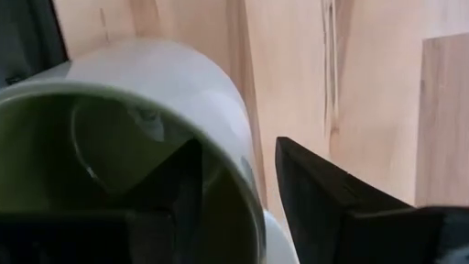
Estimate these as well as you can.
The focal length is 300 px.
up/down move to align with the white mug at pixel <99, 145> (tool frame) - Down 2.5 cm.
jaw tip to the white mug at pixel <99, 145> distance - 9.0 cm.
